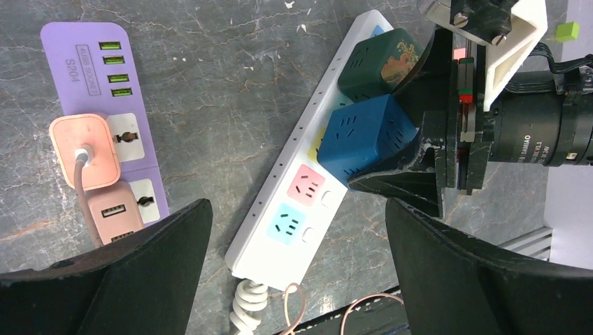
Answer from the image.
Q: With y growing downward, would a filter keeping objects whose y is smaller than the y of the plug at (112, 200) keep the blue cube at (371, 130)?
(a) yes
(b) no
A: (a) yes
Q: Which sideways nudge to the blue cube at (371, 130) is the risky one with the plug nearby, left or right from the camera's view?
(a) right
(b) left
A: (b) left
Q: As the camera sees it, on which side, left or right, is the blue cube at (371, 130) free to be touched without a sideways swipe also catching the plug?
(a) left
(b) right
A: (b) right
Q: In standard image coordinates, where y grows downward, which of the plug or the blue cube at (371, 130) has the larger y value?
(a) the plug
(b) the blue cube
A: (a) the plug
